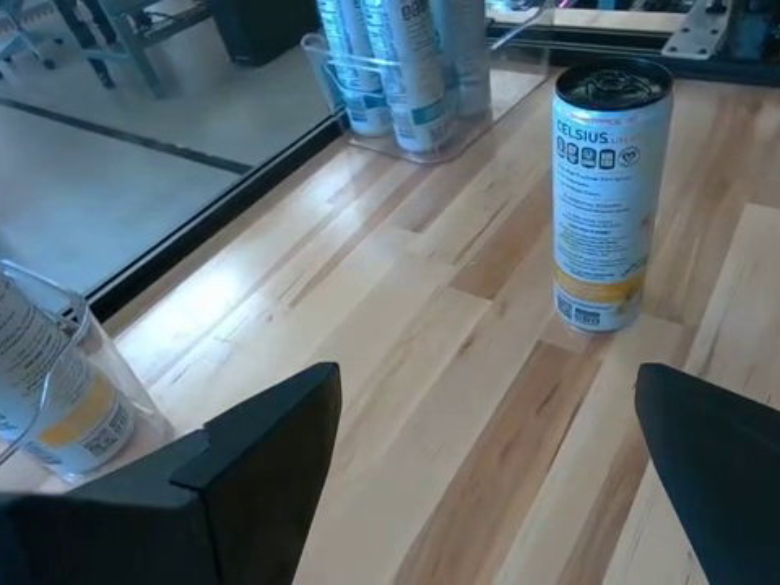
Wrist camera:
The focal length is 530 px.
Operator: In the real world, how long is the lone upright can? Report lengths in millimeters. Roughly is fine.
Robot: 157 millimetres.
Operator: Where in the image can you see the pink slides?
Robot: Pink slides not found.
